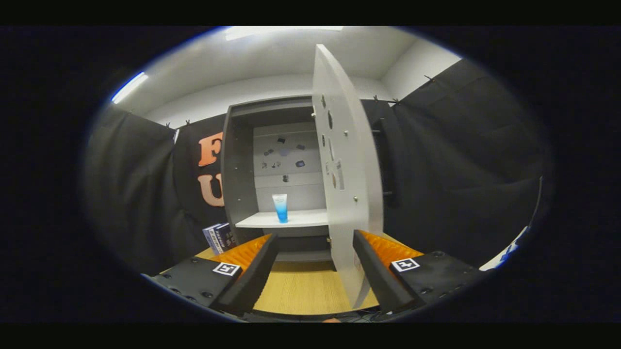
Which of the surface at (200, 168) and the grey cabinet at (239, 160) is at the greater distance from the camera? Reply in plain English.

The surface at (200, 168), I'd say.

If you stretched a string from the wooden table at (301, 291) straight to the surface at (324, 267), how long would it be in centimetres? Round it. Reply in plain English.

roughly 20 cm

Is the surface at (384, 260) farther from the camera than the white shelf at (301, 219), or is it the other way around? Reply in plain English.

It's the white shelf at (301, 219).

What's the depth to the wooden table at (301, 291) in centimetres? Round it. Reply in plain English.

About 45 cm.

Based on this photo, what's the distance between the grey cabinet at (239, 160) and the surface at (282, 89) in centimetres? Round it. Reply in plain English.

My estimate is 153 cm.

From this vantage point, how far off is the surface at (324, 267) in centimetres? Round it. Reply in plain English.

Around 62 cm.

